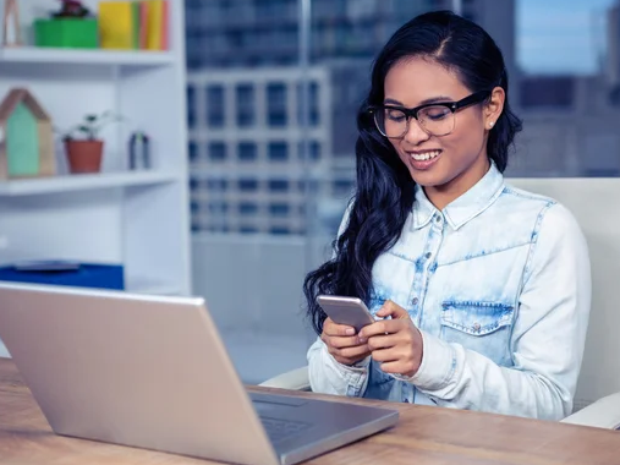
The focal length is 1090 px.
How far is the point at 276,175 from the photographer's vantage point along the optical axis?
6.11m

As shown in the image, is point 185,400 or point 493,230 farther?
point 493,230

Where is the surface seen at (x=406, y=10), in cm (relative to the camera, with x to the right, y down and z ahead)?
(55, -127, 624)

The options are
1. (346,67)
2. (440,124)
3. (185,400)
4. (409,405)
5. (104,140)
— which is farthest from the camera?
(346,67)

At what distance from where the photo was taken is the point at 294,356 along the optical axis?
16.4 feet

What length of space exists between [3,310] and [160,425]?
22 cm

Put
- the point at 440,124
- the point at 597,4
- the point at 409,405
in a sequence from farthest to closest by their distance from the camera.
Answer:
1. the point at 597,4
2. the point at 440,124
3. the point at 409,405

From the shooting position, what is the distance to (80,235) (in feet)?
11.4

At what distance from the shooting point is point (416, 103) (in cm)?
161

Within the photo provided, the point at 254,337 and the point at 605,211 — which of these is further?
the point at 254,337

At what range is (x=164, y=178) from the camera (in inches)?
135

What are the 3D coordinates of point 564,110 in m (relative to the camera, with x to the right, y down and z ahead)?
(1.30, -0.62, 5.57)

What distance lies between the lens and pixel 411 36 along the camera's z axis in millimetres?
1645

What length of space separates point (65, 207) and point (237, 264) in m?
2.78

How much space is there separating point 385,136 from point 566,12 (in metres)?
3.80

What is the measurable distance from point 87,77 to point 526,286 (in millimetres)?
2196

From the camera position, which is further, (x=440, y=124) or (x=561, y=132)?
(x=561, y=132)

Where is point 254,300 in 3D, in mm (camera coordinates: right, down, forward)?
(-297, 367, 5884)

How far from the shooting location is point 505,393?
4.86ft

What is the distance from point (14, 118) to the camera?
302cm

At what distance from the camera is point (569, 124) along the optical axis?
217 inches

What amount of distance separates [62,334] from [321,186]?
4.77 m

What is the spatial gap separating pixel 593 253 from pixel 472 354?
0.39 metres
